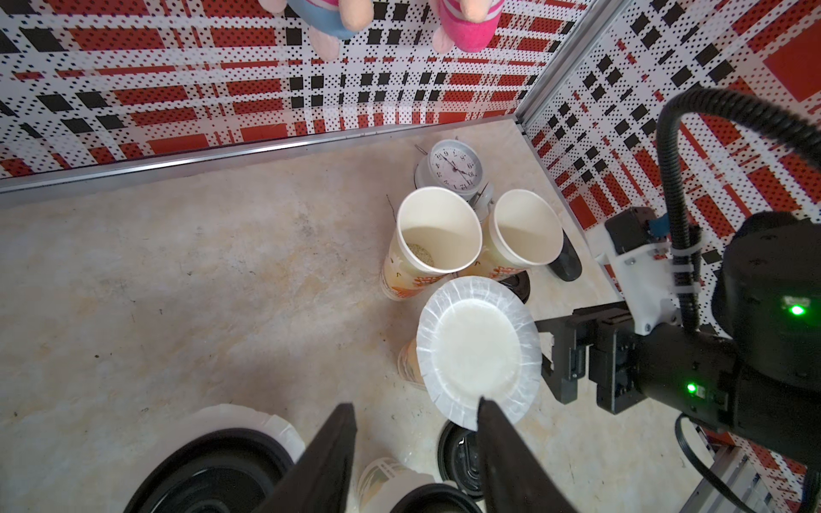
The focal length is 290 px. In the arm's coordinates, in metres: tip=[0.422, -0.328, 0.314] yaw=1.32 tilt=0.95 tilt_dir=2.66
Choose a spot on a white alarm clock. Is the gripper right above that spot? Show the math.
White alarm clock: at (449, 168)
Where the gripper would land: (341, 404)
Error right in the image: about 0.139 m
Error up in the image: about 0.333 m
Image right, in the arm's axes = (cos(yaw), sin(yaw)) = (cos(1.32), sin(1.32)) = (0.248, 0.969)
Image up, in the arm's axes = (-sin(yaw), cos(yaw)) = (-0.969, 0.248)
Move = error right * image right + error up * image up = 0.139 * (0.248, 0.969) + 0.333 * (-0.969, 0.248) = (-0.288, 0.217) m
Target = tip + move = (0.422, -0.328) + (-0.288, 0.217) = (0.134, -0.111) m
Distance to move = sqrt((-0.288)^2 + 0.217^2) = 0.361 m
Lined up (within 0.02 m)? 0.361 >= 0.02, so no
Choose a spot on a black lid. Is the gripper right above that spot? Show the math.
Black lid: at (457, 455)
Where the gripper would land: (341, 404)
Error right in the image: about 0.144 m
Error up in the image: about -0.054 m
Image right, in the arm's axes = (cos(yaw), sin(yaw)) = (cos(1.32), sin(1.32)) = (0.248, 0.969)
Image up, in the arm's axes = (-sin(yaw), cos(yaw)) = (-0.969, 0.248)
Move = error right * image right + error up * image up = 0.144 * (0.248, 0.969) + (-0.054) * (-0.969, 0.248) = (0.088, 0.126) m
Target = tip + move = (0.422, -0.328) + (0.088, 0.126) = (0.510, -0.202) m
Distance to move = sqrt(0.088^2 + 0.126^2) = 0.154 m
Lined up (within 0.02 m)? 0.154 >= 0.02, so no
